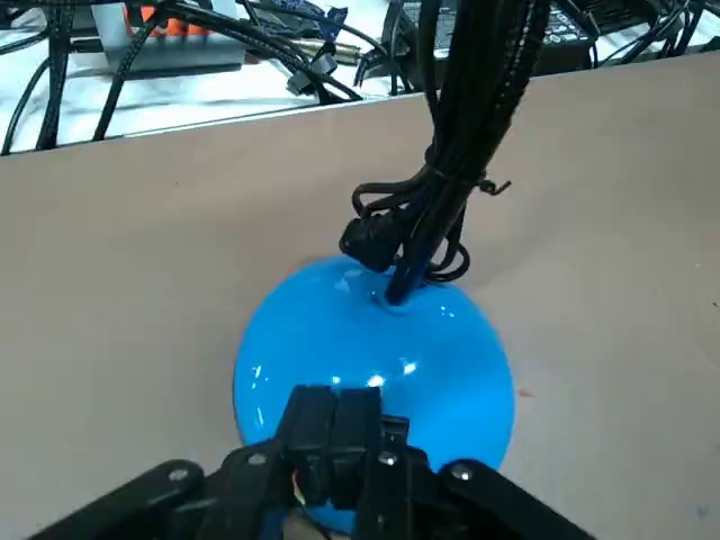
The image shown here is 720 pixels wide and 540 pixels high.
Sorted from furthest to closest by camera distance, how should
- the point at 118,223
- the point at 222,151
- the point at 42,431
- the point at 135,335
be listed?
the point at 222,151, the point at 118,223, the point at 135,335, the point at 42,431

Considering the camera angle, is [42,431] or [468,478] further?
[42,431]

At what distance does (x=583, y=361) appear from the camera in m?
0.250

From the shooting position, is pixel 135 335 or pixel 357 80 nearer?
pixel 135 335

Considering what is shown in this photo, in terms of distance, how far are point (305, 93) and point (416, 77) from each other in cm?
9.7

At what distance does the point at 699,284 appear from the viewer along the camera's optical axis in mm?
300

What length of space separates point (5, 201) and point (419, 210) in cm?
22.4

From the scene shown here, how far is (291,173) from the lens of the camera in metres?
0.280

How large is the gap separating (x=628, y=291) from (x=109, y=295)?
1.014 ft

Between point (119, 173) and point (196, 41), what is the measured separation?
11.9 centimetres

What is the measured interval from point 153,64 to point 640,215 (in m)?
0.372

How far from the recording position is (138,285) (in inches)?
8.77

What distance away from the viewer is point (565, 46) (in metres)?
0.390

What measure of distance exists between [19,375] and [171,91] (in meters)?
0.211

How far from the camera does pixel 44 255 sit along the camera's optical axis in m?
0.221

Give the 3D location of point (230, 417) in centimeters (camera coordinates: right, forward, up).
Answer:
(-6.1, 19.9, -6.6)

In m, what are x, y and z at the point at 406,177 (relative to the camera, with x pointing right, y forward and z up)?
(0.030, 0.298, 0.067)

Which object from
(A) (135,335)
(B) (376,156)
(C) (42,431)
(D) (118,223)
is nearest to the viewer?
(C) (42,431)

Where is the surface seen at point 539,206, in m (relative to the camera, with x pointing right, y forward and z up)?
(0.125, 0.309, 0.049)

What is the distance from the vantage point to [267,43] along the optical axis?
284 mm

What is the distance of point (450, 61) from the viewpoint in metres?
0.119

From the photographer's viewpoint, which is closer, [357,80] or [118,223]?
[118,223]

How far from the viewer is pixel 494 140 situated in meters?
0.133
